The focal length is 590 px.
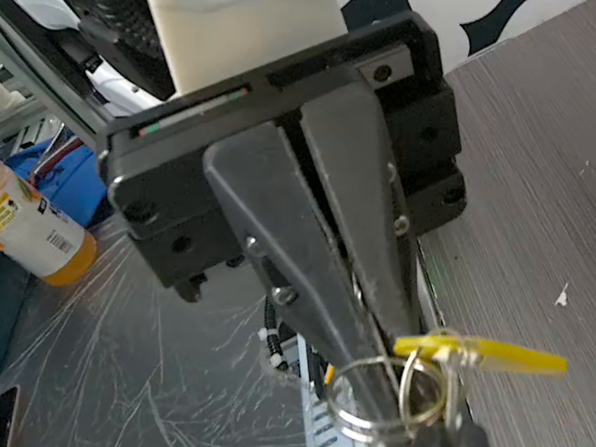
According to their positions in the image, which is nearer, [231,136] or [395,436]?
[395,436]

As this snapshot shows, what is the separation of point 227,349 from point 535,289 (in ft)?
0.964

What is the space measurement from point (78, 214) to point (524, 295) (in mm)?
575

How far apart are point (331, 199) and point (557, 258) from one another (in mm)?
391

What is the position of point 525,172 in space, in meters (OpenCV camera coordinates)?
(0.220, -0.045, 0.545)

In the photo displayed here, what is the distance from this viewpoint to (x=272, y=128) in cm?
16.0

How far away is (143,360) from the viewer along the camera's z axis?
665mm

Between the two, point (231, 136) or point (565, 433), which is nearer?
point (231, 136)

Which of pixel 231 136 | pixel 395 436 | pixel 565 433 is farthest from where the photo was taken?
pixel 565 433

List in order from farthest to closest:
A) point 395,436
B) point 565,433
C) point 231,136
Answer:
point 565,433, point 231,136, point 395,436

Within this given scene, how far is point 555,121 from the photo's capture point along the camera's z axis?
55.6 centimetres

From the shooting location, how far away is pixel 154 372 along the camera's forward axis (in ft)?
2.124

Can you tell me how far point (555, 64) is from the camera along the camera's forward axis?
23.58 inches

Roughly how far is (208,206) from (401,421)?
8.1 cm

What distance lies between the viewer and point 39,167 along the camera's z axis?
38.38 inches

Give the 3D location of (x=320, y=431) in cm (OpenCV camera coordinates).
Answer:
(2.5, 15.1, 51.6)

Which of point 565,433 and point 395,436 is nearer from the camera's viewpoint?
point 395,436

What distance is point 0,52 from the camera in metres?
0.676

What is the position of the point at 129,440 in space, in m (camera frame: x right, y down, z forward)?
(-0.135, 0.172, 0.617)

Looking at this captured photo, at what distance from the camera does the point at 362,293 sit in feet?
0.471

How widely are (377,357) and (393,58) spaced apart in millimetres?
88

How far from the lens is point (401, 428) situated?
0.129m

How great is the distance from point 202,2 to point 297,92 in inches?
1.76
